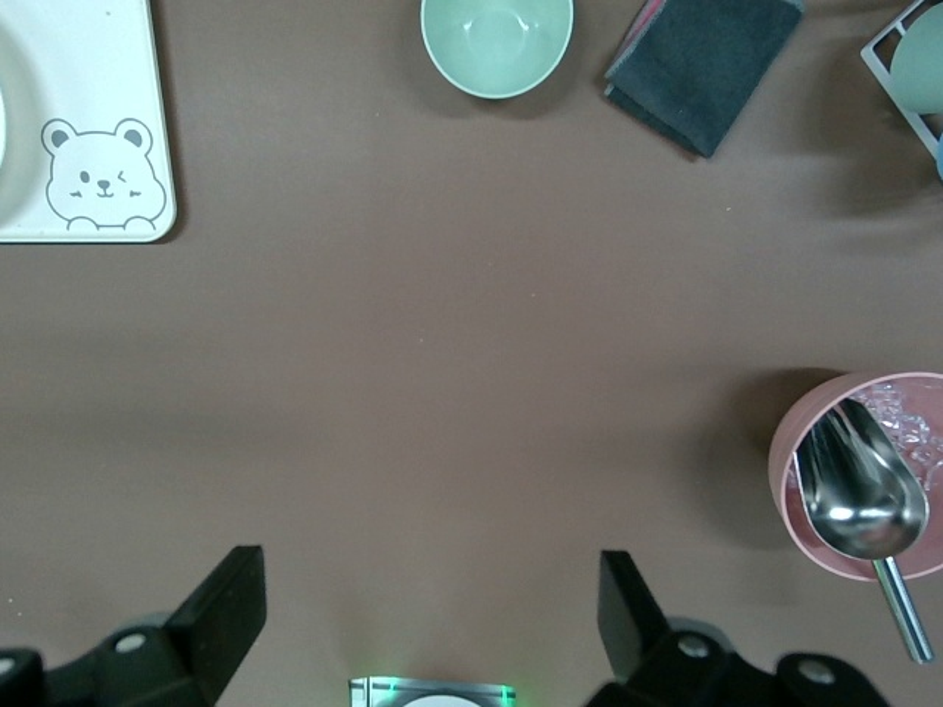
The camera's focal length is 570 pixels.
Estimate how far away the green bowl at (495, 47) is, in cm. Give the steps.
Real size: about 11.3 cm
Edges: (428, 49), (565, 49)
Apparent size = 565 - 428 = 137 px
Depth = focal length * real size / apparent size = 570 * 11.3 / 137 = 47.0 cm
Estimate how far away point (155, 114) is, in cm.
51.6
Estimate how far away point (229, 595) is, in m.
0.128
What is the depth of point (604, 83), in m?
0.501
